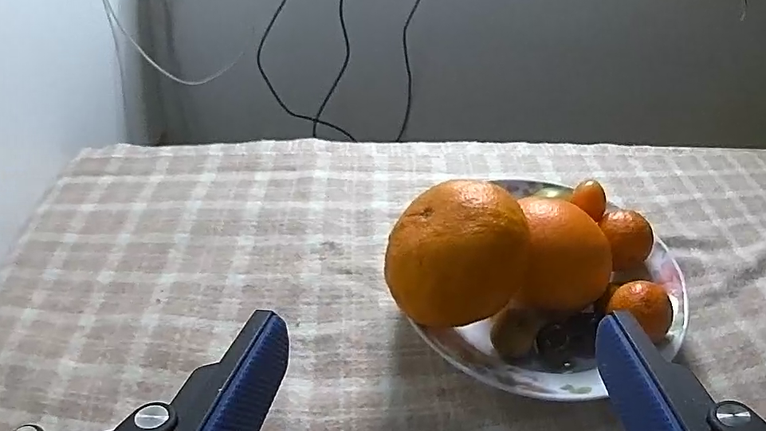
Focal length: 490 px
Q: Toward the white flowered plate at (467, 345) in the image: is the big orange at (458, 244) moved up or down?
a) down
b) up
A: a
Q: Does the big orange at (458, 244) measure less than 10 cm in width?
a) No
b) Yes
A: b
